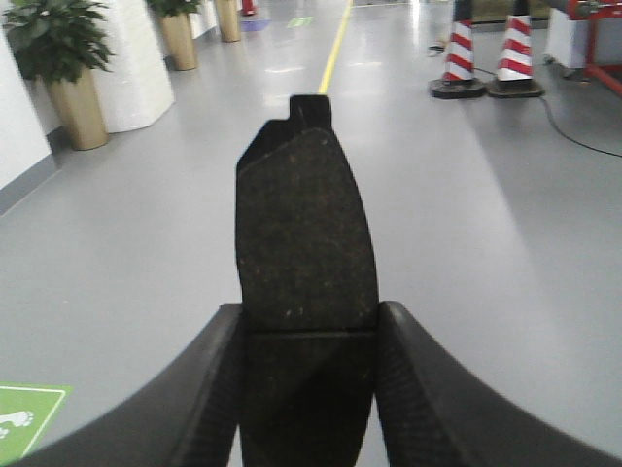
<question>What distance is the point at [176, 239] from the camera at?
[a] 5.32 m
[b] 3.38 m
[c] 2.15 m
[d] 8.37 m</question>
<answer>c</answer>
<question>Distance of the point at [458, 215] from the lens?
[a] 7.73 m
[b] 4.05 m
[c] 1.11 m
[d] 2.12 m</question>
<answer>d</answer>
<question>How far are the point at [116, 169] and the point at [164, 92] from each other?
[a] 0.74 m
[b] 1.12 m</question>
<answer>b</answer>
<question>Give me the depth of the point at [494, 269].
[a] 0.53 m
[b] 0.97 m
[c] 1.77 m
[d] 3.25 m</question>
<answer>c</answer>
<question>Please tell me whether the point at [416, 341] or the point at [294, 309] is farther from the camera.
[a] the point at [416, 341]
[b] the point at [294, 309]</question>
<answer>b</answer>
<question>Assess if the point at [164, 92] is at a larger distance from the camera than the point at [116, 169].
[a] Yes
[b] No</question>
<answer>a</answer>
